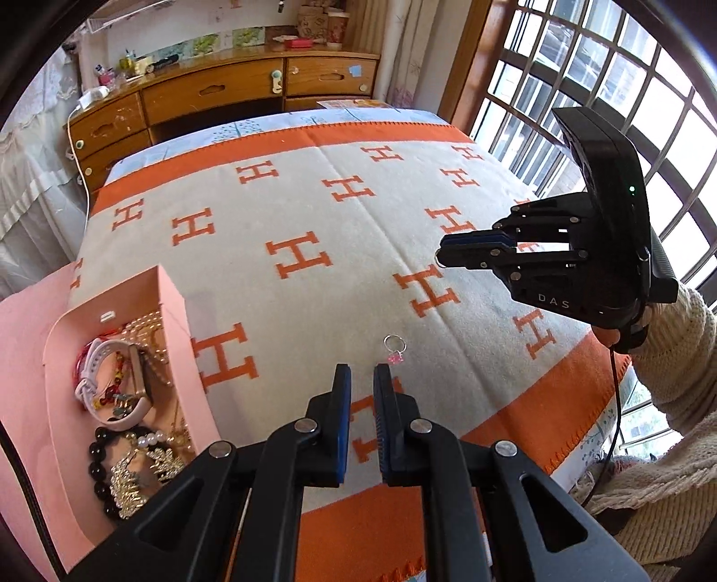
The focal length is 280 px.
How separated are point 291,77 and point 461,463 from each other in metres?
1.04

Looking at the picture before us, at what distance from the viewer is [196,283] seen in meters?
0.20

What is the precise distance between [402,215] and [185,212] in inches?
9.22

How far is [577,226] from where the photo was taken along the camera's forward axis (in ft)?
0.46

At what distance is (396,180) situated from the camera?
31.2cm

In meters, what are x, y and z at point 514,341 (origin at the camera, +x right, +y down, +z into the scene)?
(0.140, 0.033, 0.216)

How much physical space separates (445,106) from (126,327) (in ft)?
3.37

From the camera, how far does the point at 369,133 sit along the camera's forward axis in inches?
14.90

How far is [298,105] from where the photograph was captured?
0.78 m

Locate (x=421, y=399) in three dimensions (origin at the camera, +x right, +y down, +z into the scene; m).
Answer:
(0.045, 0.067, 0.181)

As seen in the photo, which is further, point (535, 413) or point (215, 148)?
point (215, 148)

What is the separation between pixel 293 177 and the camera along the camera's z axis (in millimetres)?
291

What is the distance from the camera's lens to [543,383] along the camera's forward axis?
7.79 inches

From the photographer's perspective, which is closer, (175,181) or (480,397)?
(480,397)

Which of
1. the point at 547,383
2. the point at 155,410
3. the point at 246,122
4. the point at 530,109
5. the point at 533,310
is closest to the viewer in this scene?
the point at 155,410

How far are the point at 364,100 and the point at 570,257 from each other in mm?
909

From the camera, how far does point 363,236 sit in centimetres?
25.3

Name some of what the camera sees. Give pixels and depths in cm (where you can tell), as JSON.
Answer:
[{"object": "barred window", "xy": [604, 90]}, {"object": "pink jewelry box", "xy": [172, 309], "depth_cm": 15.7}, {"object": "pink stone", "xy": [395, 359], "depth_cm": 19.0}, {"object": "white watch", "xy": [107, 358]}]
